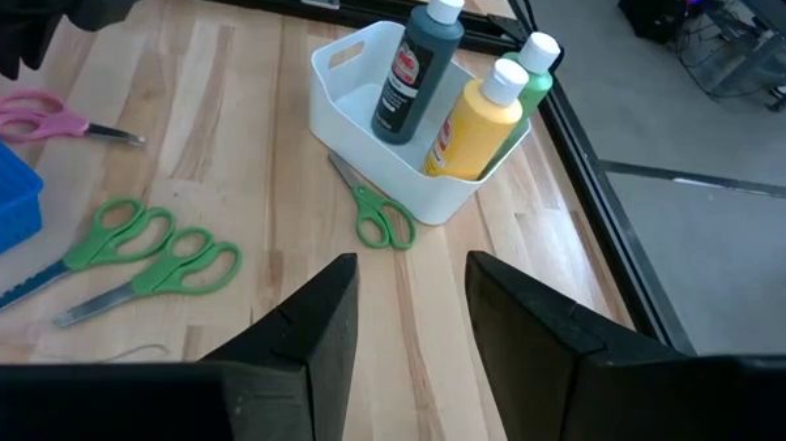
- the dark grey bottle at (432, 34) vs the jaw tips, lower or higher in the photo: higher
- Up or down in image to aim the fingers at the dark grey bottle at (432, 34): up
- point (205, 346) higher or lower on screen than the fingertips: lower
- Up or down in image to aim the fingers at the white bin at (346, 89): up
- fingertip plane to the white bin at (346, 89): 39.6 cm
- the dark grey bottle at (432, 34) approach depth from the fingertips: 28.9 cm
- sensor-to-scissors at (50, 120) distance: 36.4 cm
